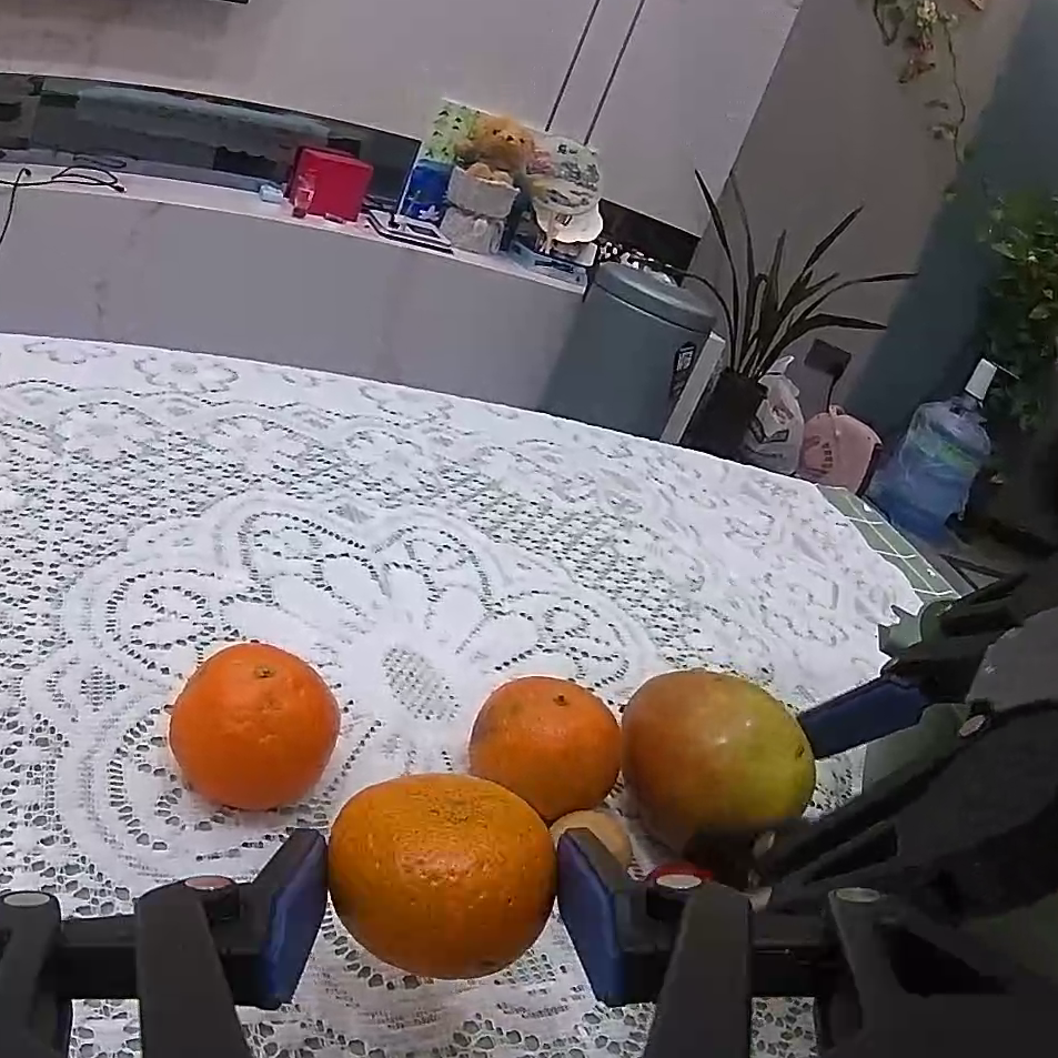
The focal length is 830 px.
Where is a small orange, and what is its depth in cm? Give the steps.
Position in the image: (252, 724)
Edges: (216, 801), (290, 654)
Size in pixels = √((290 − 216)² + (801 − 654)²) = 165 px
Actual size ≈ 4.5 cm
Depth = focal length × actual size ÷ size in pixels = 830 × 4.5 ÷ 165 = 22.6 cm
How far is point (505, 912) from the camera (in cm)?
13.3
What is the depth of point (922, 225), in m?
1.92
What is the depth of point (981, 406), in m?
2.15
